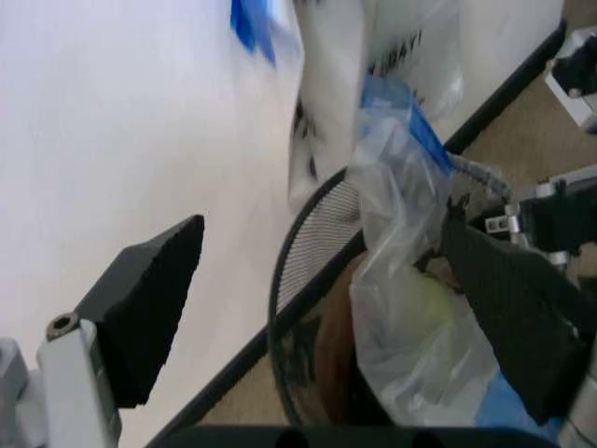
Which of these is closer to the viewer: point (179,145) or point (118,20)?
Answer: point (118,20)
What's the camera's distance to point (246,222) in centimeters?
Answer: approx. 47.8 centimeters
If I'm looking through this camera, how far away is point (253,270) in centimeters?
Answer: approx. 52.6 centimeters
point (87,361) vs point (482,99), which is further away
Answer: point (482,99)
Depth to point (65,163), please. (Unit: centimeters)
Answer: approx. 33.2 centimeters
